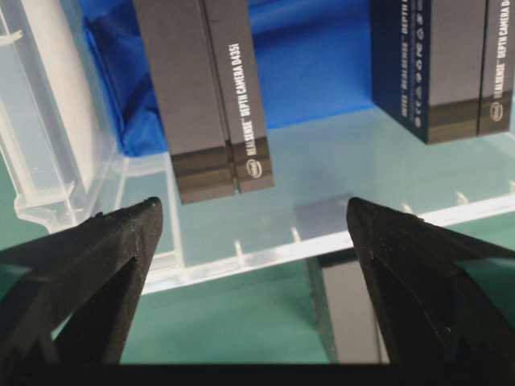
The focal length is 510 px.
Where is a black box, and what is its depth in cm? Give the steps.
Location: (199, 47)
Edge pixels: (158, 102), (259, 83)
Size in pixels = √((259 - 158)² + (102 - 83)²) = 103 px
True size ≈ 5.3 cm
Distance from the camera = focal length × true size / size in pixels = 510 × 5.3 / 103 = 26.2 cm
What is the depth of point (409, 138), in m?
0.337
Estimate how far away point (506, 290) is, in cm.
9.1
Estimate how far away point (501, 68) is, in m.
0.286
